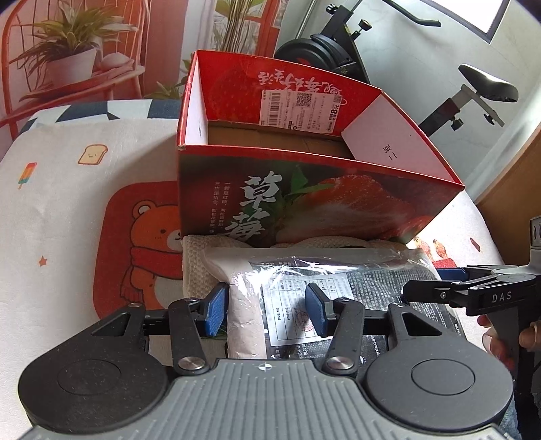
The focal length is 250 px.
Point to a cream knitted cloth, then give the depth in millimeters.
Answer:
(195, 264), 198 millimeters

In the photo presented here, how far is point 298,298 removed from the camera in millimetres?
162

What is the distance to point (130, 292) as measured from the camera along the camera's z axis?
207 mm

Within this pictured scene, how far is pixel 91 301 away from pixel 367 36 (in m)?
1.463

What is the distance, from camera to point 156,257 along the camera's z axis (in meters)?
0.234

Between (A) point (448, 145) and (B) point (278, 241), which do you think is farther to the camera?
(A) point (448, 145)

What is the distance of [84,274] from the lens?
0.656 feet

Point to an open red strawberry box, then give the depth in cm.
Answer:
[304,199], 20.3 cm

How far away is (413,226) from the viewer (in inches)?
10.89

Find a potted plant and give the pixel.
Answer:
(67,54)

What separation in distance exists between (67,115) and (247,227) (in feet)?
1.413

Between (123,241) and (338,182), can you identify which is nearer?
(338,182)

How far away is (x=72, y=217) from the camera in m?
0.229

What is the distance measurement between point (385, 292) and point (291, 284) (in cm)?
8.5

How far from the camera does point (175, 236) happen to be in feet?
0.828

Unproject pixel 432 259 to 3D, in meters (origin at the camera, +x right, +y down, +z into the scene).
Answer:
(0.259, 0.048, 0.329)

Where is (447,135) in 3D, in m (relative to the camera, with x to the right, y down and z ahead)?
(0.851, -0.436, 0.904)

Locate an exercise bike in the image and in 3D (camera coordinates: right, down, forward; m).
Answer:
[355, 50], at (0.371, -0.735, 0.810)

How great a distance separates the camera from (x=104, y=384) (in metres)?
0.044

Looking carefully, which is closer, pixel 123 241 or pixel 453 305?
pixel 453 305

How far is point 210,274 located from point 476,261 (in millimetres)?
481

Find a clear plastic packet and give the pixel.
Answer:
(324,280)

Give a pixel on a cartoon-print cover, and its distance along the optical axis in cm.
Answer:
(67, 209), 23.1 cm
